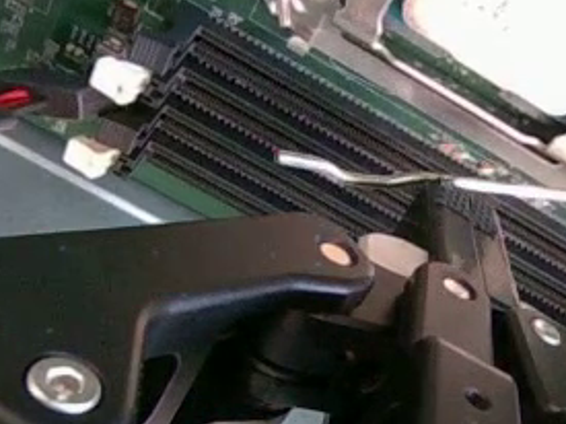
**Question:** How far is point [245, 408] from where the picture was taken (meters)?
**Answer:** Point [245, 408] sits 0.11 m from the camera.

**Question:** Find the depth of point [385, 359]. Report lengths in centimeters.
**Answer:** The estimated depth of point [385, 359] from the camera is 11 cm.

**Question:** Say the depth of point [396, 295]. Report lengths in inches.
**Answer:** The z-distance from the camera to point [396, 295] is 5 in.

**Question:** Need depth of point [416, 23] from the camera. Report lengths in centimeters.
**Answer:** From where the picture was taken, point [416, 23] is about 15 cm away.

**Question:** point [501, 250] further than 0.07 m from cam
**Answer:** yes

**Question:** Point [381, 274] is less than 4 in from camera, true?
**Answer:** no

